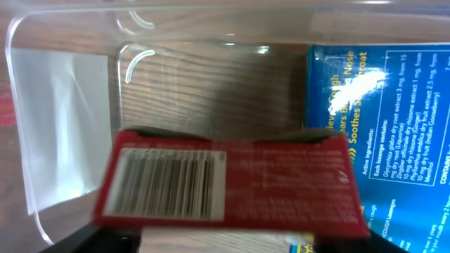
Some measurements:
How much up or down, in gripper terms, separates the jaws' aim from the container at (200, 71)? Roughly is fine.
up by 4 centimetres
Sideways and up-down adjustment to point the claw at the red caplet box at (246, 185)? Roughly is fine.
right by 1 centimetre; up by 3 centimetres
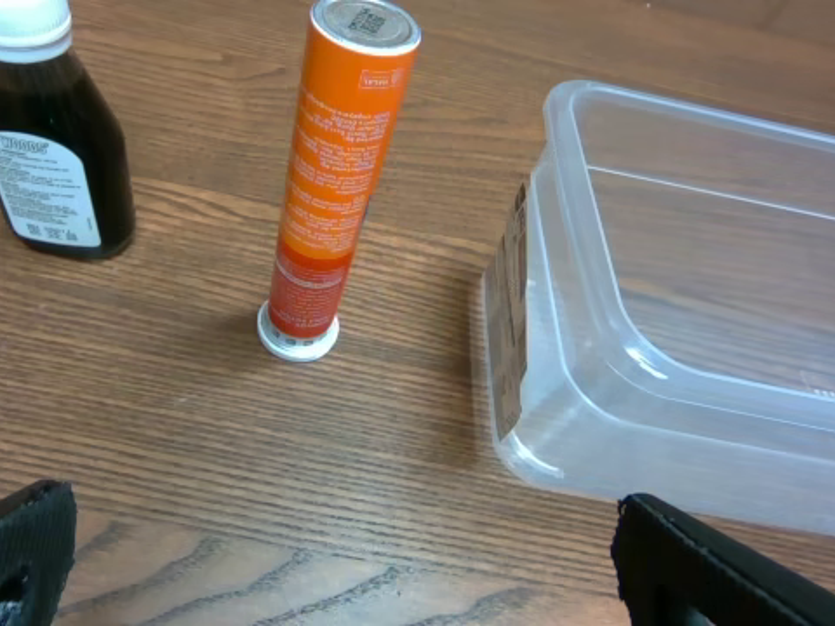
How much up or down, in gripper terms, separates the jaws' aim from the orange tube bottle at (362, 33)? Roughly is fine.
up by 7 centimetres
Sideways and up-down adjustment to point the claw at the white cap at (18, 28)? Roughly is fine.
left by 9 centimetres; up by 8 centimetres
